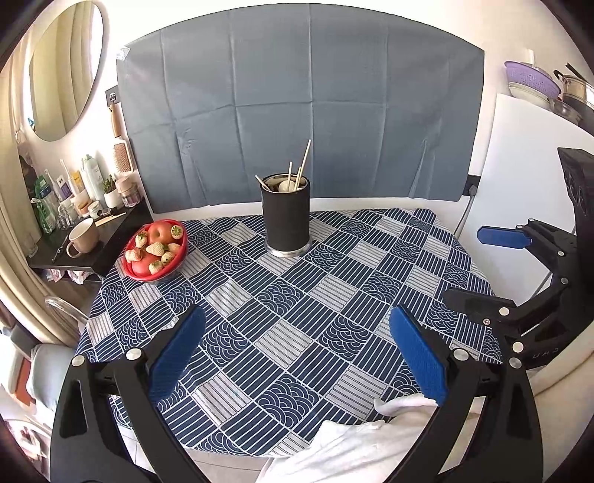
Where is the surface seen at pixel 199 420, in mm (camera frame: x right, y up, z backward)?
(-147, -272, -246)

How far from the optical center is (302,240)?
1.725 feet

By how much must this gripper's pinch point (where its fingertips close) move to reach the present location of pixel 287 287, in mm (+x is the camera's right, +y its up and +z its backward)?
(-17, -57, -331)

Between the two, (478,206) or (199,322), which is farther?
(478,206)

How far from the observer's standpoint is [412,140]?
1.939 ft

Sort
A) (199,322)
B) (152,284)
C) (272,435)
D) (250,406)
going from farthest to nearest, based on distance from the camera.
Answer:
1. (152,284)
2. (250,406)
3. (272,435)
4. (199,322)

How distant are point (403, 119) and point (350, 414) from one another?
0.72 metres

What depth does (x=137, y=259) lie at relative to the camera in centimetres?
40.4

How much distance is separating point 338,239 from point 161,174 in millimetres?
589

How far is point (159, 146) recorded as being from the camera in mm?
566

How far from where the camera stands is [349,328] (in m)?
0.38

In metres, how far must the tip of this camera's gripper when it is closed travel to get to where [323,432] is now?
0.26

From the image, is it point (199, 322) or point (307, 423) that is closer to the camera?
point (199, 322)

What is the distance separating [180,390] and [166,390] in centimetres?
32.0

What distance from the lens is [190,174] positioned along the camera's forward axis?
2.091 ft

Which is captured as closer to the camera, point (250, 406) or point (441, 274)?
point (250, 406)

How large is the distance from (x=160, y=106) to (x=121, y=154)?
0.21 m

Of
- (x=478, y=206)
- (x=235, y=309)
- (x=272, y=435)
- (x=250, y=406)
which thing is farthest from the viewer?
(x=478, y=206)

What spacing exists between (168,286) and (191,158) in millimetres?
384

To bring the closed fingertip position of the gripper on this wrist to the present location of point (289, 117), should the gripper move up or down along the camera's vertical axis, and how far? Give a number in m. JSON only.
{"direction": "up", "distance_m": 0.369}

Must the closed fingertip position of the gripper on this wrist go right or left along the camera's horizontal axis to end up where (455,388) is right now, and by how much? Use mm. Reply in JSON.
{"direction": "right", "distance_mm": 51}

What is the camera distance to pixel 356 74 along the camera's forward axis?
47.3 cm

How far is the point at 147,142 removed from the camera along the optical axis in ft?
1.81

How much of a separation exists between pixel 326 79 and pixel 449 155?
19.01 inches

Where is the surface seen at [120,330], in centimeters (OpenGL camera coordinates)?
(-37.4, -18.9, -35.1)

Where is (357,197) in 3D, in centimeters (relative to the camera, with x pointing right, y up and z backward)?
(20.0, 14.7, -72.0)

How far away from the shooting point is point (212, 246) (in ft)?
1.85
